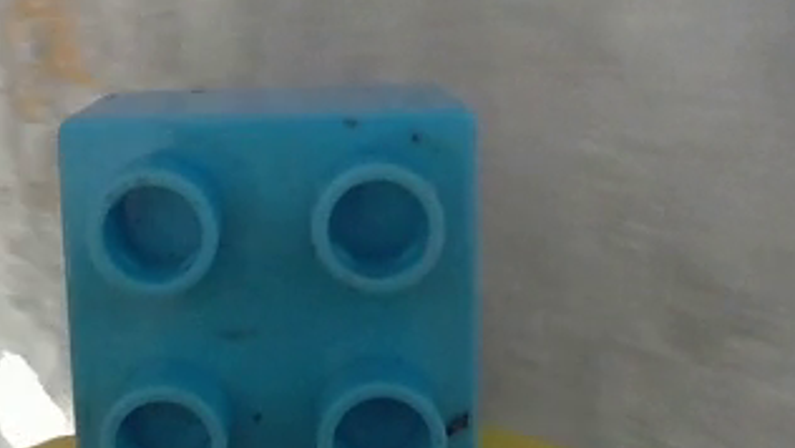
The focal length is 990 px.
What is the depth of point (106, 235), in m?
0.072
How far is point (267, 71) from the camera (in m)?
0.115
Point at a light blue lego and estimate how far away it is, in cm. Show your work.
Location: (275, 257)
Edge pixels: (76, 402), (476, 402)
Span in pixels = 476 − 76 = 400 px
Physical span ≈ 3.0 cm
Distance = focal length × physical span / span in pixels = 990 × 3.0 / 400 = 7.4 cm
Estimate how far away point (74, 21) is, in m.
0.117
